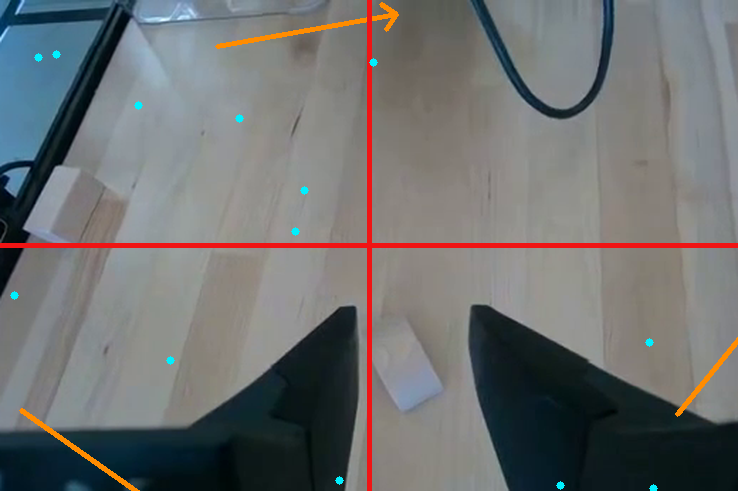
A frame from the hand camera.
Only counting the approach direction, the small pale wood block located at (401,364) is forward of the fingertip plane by 141 millimetres.
